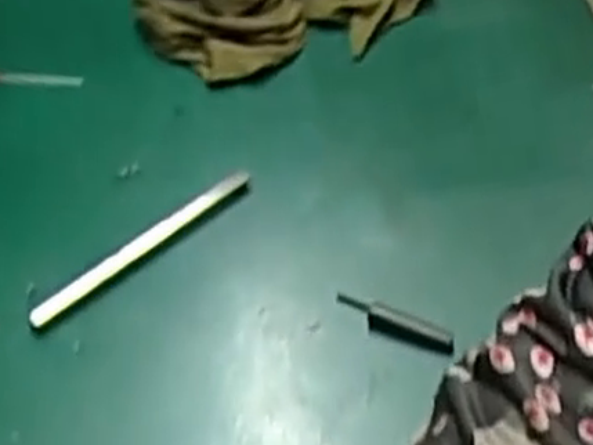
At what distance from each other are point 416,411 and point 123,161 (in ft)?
0.71

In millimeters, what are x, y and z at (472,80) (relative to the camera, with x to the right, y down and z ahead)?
(105, -84, 628)

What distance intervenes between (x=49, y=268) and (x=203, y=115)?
134 millimetres

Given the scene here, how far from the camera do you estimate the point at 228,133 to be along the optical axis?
0.60 meters

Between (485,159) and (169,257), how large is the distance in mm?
189

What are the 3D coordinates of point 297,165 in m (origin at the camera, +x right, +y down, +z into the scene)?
(0.001, -0.032, 0.584)

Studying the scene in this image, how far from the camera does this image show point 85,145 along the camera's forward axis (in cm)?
59.4

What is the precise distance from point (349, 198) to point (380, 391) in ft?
0.41

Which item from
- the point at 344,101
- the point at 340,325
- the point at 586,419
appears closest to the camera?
the point at 586,419

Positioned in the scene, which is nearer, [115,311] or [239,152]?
[115,311]

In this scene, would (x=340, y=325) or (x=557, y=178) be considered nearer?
(x=340, y=325)

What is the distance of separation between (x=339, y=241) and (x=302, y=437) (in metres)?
0.12

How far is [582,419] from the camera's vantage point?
298 mm

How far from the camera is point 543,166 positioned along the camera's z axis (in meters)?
0.60

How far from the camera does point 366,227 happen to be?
1.836 feet

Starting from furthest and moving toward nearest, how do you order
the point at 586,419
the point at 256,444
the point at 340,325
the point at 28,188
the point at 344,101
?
the point at 344,101, the point at 28,188, the point at 340,325, the point at 256,444, the point at 586,419

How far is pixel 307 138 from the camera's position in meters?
0.60

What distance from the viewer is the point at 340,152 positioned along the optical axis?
59.4 centimetres

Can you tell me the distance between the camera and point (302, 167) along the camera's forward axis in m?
0.58

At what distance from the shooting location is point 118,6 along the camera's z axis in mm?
784

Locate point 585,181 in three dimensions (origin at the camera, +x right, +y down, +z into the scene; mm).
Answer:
(164, -23, 603)

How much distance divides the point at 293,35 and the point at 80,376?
0.27m

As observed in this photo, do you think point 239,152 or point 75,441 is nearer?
point 75,441
